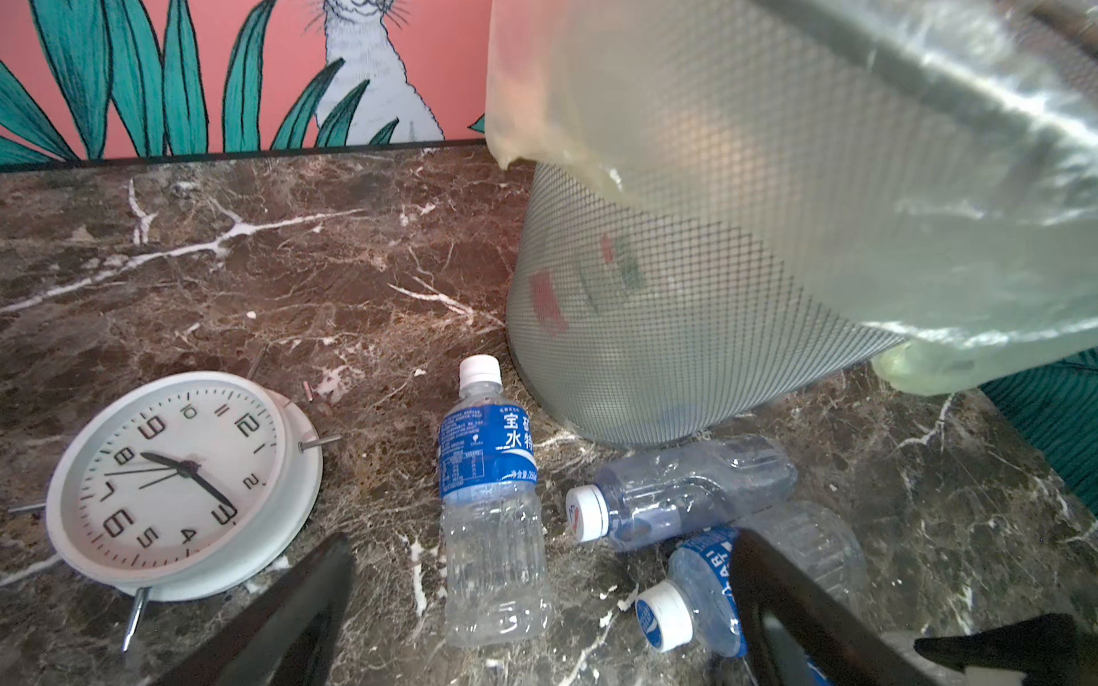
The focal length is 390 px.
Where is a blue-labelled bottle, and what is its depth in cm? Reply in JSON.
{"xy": [489, 493], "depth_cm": 22.7}
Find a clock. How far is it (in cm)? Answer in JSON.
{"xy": [178, 481], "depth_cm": 20.7}
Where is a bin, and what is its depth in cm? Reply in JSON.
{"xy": [652, 345], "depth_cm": 20.2}
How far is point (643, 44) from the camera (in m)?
0.11
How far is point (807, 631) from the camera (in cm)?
6.9
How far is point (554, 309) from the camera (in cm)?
24.8
